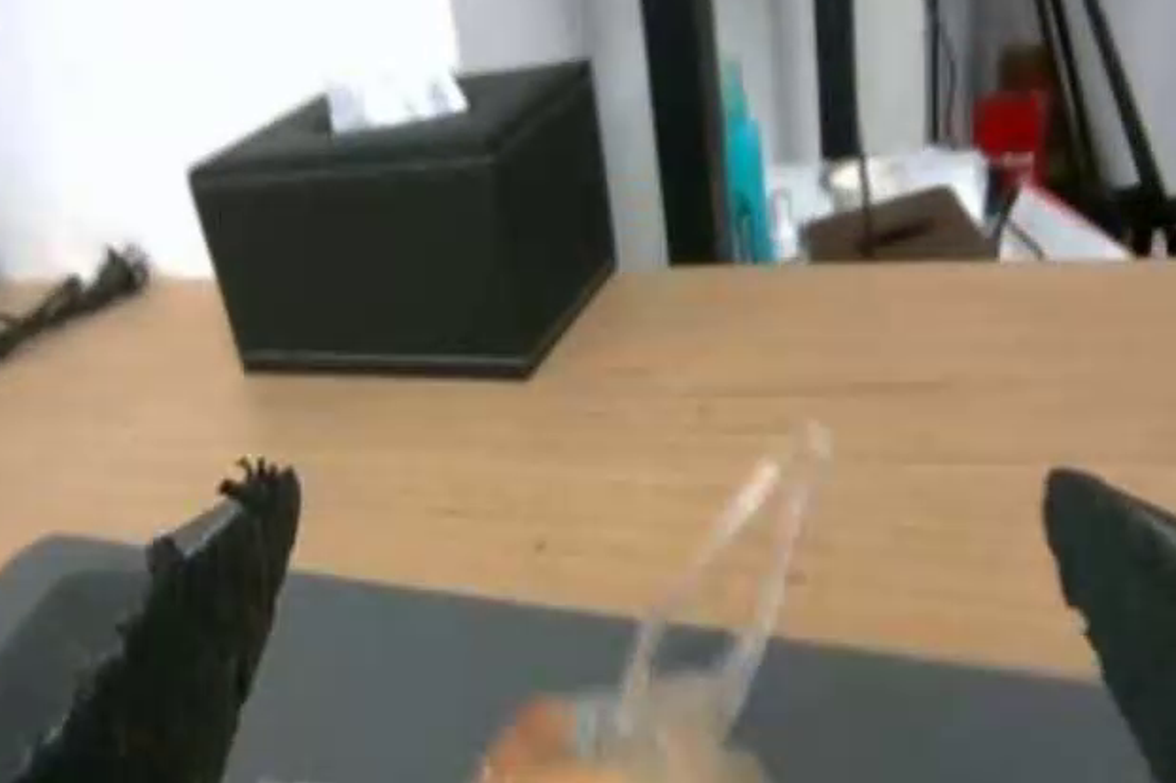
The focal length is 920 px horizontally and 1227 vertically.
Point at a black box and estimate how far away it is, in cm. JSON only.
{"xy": [428, 246], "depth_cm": 47.1}
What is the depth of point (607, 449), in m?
0.412
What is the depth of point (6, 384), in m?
0.621
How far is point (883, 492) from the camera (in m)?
0.349
